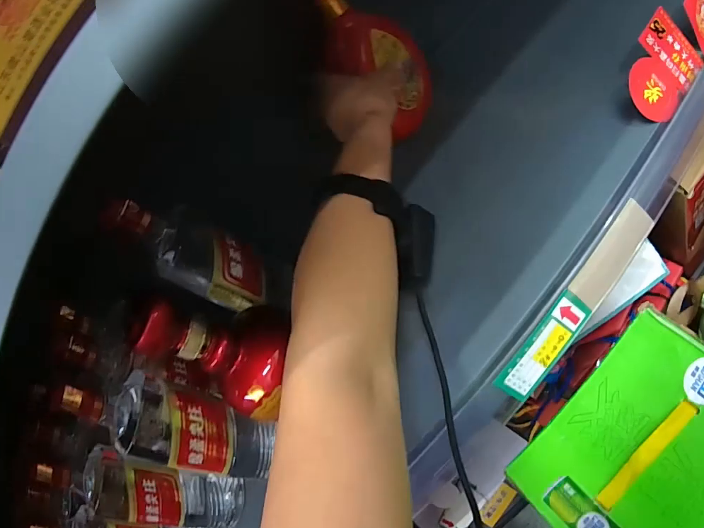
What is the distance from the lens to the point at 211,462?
0.378 metres

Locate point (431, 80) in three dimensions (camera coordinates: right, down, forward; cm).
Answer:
(9.3, -22.7, 50.1)

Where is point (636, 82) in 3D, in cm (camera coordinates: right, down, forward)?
(24.8, -16.1, 30.3)

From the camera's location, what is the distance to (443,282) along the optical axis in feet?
1.307

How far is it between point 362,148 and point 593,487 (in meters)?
0.344

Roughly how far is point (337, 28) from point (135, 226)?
0.897 ft

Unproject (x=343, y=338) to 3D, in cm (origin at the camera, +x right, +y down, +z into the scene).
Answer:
(-0.6, 4.2, 24.9)

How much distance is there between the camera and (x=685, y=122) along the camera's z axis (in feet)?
1.000

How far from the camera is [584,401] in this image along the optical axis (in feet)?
1.068

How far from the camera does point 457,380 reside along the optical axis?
35.4cm

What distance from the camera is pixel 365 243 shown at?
0.986 feet

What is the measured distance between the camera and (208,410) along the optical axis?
0.380 m

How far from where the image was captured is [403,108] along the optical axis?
47.7 cm

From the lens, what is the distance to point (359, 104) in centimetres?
37.2
